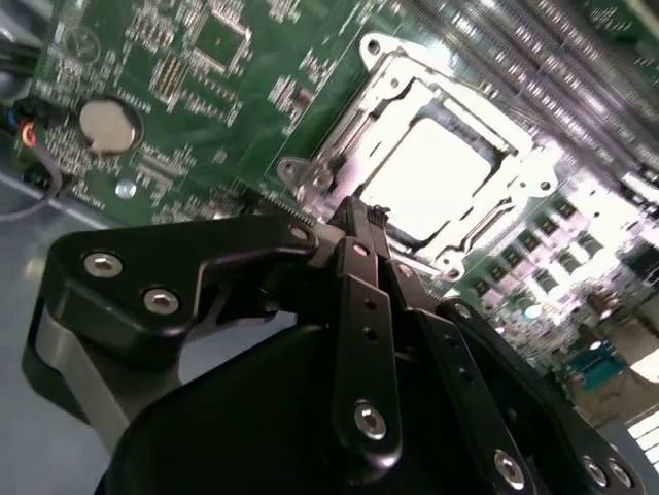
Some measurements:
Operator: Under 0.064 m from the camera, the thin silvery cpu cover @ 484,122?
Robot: No.
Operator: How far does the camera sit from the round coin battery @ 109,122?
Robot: Close to 0.151 m.
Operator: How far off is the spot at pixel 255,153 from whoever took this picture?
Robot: 0.164 m or so.
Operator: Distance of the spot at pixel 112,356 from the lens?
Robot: Estimated at 0.070 m.
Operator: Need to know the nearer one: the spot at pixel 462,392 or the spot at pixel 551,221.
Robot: It's the spot at pixel 462,392.
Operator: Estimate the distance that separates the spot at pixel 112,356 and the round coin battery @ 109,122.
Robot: It comes to 0.113 m.
